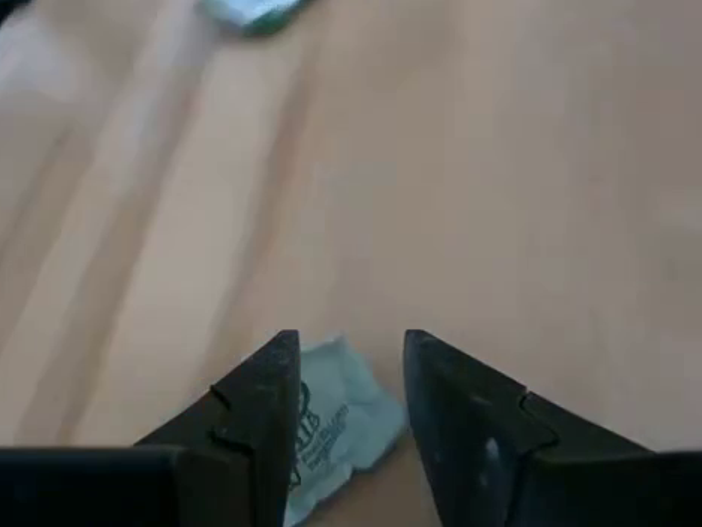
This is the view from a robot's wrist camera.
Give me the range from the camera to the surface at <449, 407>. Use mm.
82 mm.
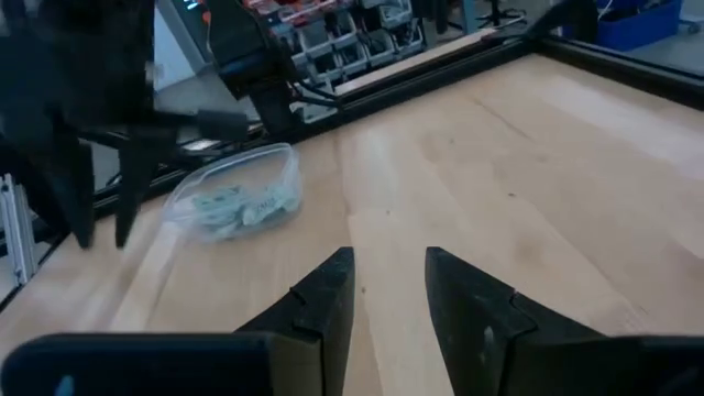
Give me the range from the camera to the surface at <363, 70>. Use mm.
2025 mm.
